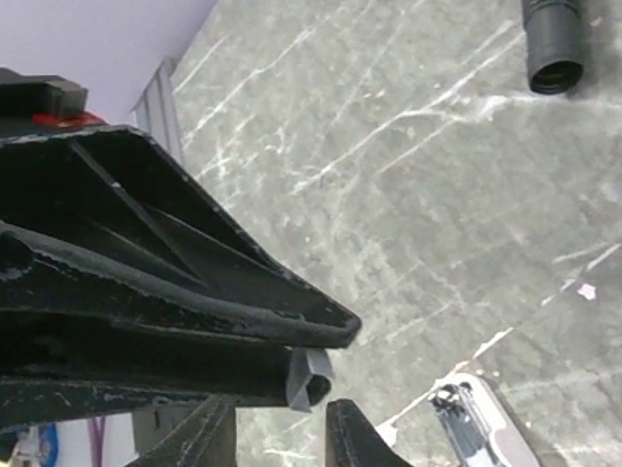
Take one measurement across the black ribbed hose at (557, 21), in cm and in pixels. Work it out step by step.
Real size ≈ 2.3 cm
Edges: (525, 24), (580, 20)
Size in the image = √((580 - 525)² + (24 - 20)²) = 55 px
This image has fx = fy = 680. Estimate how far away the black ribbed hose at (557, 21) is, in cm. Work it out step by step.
Distance = focal length · real size / size in the image = 680 · 2.3 / 55 = 28.4 cm
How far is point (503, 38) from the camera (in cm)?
35.2
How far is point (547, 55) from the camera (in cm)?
29.6
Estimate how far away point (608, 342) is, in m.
0.27
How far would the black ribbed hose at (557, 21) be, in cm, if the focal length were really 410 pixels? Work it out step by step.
Distance = focal length · real size / size in the image = 410 · 2.3 / 55 = 17.1 cm
